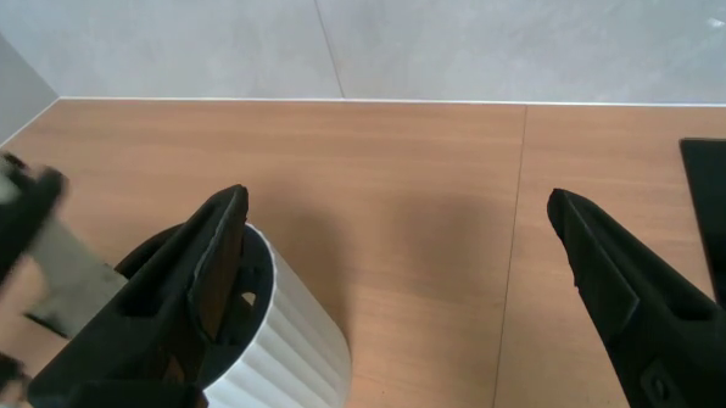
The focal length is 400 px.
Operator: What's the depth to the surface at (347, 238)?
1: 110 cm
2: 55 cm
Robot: 2: 55 cm
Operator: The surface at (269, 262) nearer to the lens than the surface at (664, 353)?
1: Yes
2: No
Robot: 2: No
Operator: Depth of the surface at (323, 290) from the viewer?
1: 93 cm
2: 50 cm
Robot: 2: 50 cm
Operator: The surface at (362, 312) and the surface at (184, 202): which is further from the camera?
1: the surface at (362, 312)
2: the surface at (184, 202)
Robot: 2: the surface at (184, 202)
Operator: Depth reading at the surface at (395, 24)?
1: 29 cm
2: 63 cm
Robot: 2: 63 cm
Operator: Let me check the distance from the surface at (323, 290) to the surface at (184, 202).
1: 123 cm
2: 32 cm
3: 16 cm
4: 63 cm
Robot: 2: 32 cm
